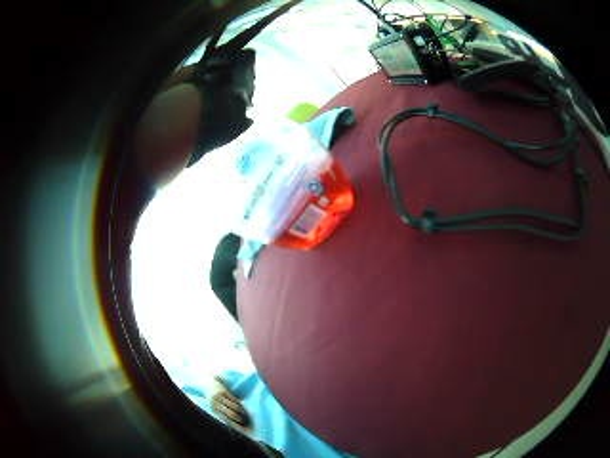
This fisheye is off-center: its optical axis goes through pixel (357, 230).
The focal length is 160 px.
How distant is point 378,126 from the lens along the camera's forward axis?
0.167 m

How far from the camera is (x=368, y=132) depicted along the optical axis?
0.581 ft

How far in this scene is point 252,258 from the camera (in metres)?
0.318
